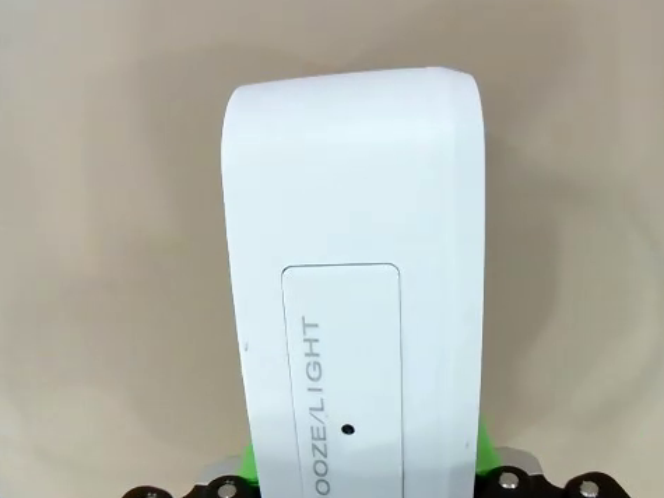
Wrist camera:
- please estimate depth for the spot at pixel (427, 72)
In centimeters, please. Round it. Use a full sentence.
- Looking through the camera, the spot at pixel (427, 72) is about 9cm away.
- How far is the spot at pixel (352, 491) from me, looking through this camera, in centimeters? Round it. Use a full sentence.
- From where the picture was taken, the spot at pixel (352, 491) is about 9cm away.
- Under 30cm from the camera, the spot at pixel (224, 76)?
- Yes.
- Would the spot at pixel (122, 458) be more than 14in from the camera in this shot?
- No.
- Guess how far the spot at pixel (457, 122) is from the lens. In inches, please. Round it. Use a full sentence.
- Along the camera's viewing axis, the spot at pixel (457, 122) is 3in out.
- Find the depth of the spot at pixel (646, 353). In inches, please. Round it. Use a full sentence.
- Relative to the camera, the spot at pixel (646, 353) sits at a depth of 6in.
